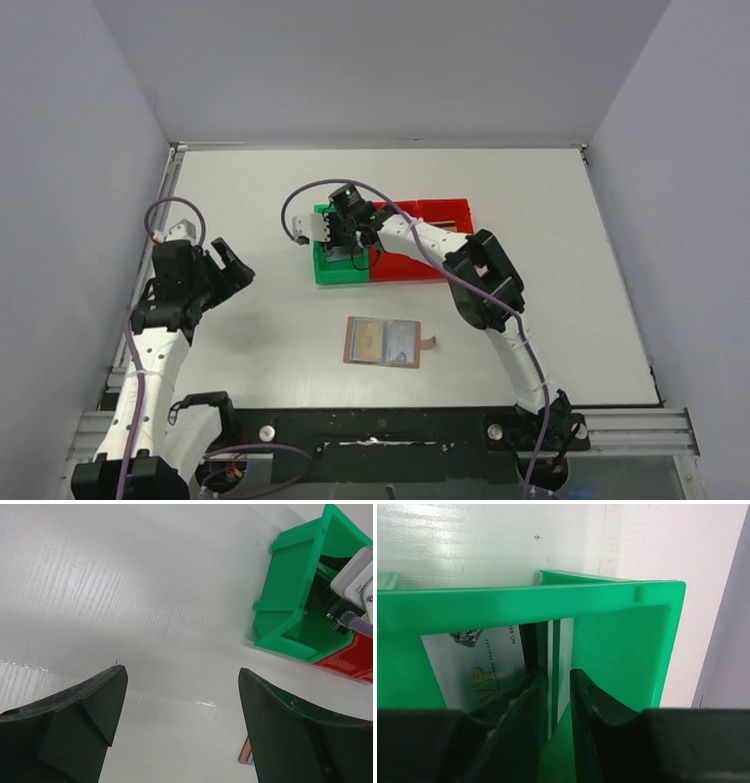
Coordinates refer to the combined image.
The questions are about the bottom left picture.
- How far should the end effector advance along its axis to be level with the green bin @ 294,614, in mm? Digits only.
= 109
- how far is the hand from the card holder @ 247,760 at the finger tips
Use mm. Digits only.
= 279
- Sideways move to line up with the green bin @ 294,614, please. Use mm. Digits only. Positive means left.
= -123
